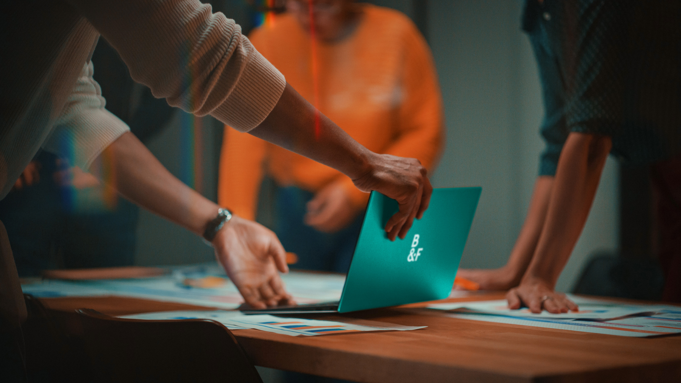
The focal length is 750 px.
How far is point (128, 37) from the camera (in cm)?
94.0
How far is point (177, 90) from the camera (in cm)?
97.5
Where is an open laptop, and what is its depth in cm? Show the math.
Location: (402, 257)
Endpoints: (243, 312), (480, 191)
Apparent span = √((480 − 243)² + (312 − 191)²) = 266 px
Physical span ≈ 41.0 cm
Depth = focal length × physical span / apparent span = 750 × 41.0 / 266 = 115.6 cm
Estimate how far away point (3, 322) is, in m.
0.97
